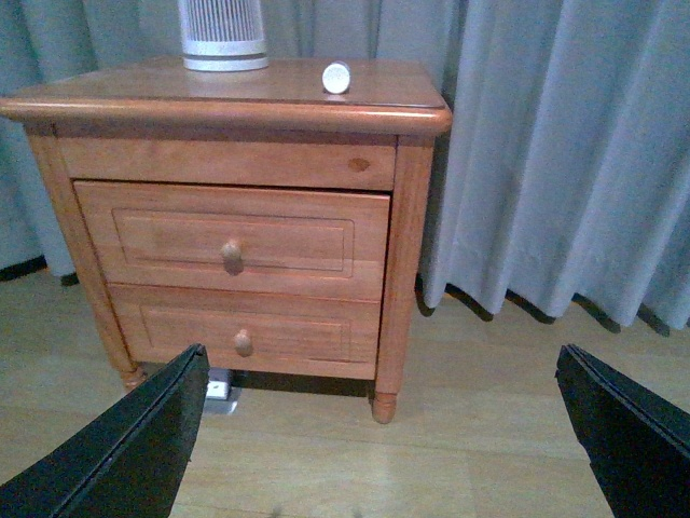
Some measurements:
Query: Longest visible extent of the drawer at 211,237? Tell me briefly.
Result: Looks like 37.8 centimetres.
